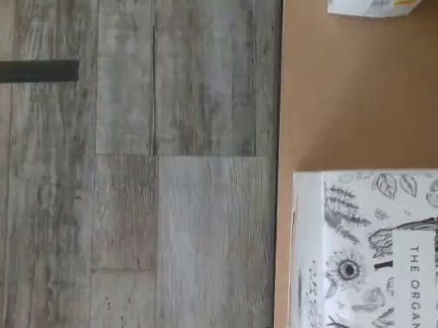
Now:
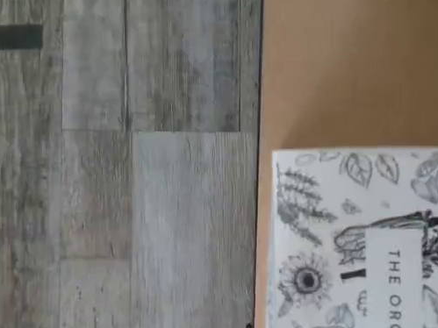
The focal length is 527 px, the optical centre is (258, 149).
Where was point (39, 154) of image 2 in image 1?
[74, 176]
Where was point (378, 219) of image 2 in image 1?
[402, 223]
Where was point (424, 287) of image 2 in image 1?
[436, 274]
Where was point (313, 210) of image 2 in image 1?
[353, 216]
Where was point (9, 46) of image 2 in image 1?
[47, 78]
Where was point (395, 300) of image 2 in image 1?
[415, 284]
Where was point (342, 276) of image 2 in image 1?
[375, 266]
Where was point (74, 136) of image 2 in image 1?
[106, 160]
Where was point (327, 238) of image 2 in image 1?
[363, 237]
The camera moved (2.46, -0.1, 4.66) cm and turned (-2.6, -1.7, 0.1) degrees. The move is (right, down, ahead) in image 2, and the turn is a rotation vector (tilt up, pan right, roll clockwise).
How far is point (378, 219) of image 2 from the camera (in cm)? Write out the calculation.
Match in image 1: (402, 223)
Lens distortion: small
With the camera's turn undone = (402, 223) rotated by (2.6, 1.7, -0.1) degrees = (418, 199)
Parallax in x = 418 − 378 = 40 px
Pixels from centre = 418 − 258 = 160 px
Depth = (focal length × move right − pixels from centre × move ahead) ÷ parallax = (527 × 2.46 − 160 × 4.66) ÷ 40 = (1296.42 − 745.6) ÷ 40 = 550.82 ÷ 40 = 13.8 cm
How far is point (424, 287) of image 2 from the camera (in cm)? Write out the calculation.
Match in image 1: (436, 274)
Lens distortion: small
With the camera's turn undone = (436, 274) rotated by (2.6, 1.7, -0.1) degrees = (452, 250)
Parallax in y = 250 − 287 = -37 px
Pixels from centre = 250 − 149 = 101 px
Depth = (focal length × move down − pixels from centre × move ahead) ÷ parallax = (527 × (-0.1) − 101 × 4.66) ÷ (-37) = (-52.7 − 470.66) ÷ (-37) = -523.36 ÷ (-37) = 14.1 cm
